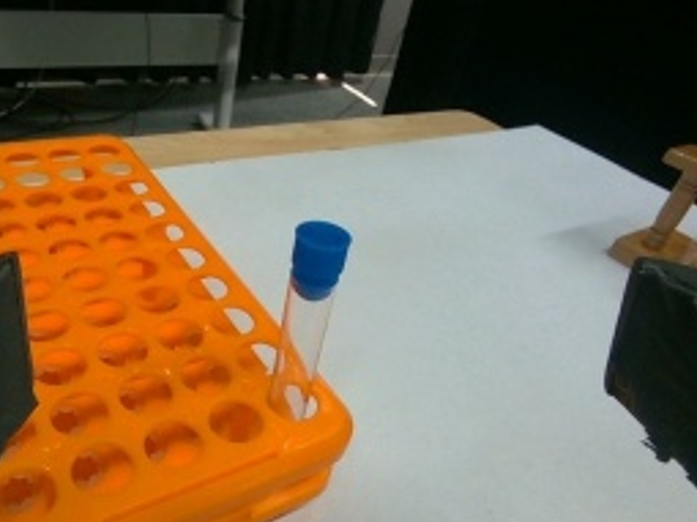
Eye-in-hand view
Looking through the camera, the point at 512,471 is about 27.0 centimetres away.
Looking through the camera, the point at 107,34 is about 158.4 centimetres away.
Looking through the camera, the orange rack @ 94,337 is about 20.8 centimetres away.
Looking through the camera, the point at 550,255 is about 44.5 centimetres away.
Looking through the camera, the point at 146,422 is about 18.4 centimetres away.
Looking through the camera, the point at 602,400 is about 32.5 centimetres away.
